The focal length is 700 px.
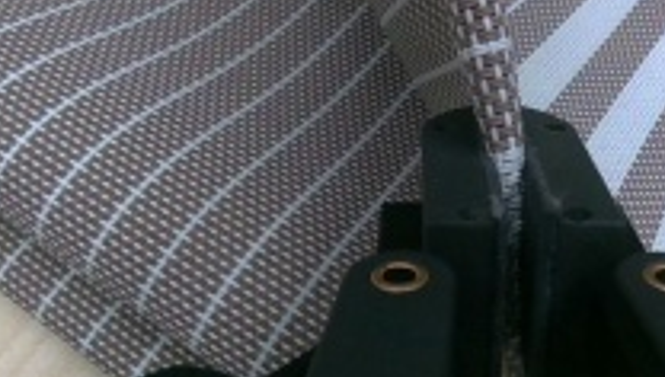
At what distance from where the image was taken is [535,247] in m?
0.084

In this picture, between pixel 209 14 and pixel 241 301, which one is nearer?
pixel 241 301

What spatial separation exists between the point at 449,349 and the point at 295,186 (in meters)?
0.097

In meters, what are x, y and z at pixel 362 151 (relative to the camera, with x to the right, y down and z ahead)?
(0.008, -0.009, 0.167)

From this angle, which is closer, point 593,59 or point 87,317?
point 87,317

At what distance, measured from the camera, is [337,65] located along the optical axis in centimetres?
18.3

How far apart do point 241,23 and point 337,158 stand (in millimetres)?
53

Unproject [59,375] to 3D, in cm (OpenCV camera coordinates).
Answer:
(-5.8, 4.0, 16.3)

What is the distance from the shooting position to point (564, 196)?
0.082 meters

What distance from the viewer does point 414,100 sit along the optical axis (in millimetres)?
174

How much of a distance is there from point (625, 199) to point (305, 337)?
9.2 centimetres

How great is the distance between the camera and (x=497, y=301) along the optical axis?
0.082 m

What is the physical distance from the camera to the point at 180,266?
141 millimetres

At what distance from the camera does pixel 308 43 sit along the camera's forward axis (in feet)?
0.619

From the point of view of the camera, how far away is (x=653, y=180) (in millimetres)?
168

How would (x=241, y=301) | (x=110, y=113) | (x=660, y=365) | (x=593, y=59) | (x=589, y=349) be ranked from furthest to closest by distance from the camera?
(x=593, y=59) → (x=110, y=113) → (x=241, y=301) → (x=589, y=349) → (x=660, y=365)

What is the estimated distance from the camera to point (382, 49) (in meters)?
0.184

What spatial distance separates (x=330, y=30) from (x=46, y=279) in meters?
0.092

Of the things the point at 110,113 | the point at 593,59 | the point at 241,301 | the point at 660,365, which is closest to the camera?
the point at 660,365

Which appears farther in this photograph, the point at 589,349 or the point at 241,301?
the point at 241,301

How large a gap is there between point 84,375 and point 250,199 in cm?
5.3

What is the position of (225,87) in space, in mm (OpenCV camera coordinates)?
(-26, -25, 175)

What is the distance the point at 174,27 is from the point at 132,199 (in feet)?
0.194
